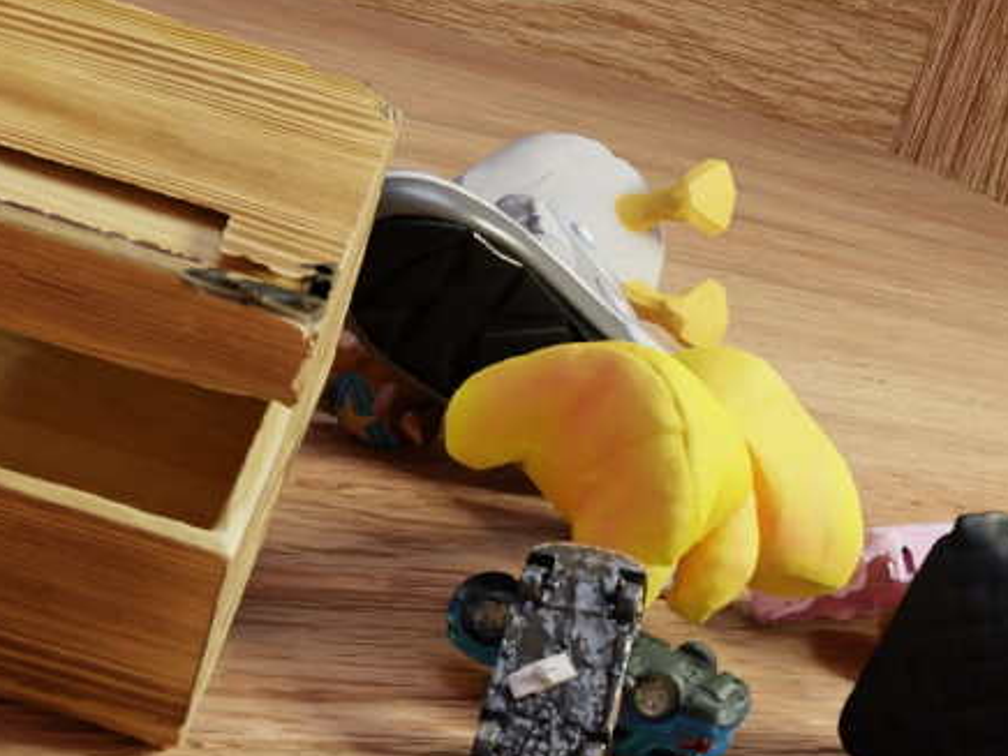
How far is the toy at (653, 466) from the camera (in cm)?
85.0
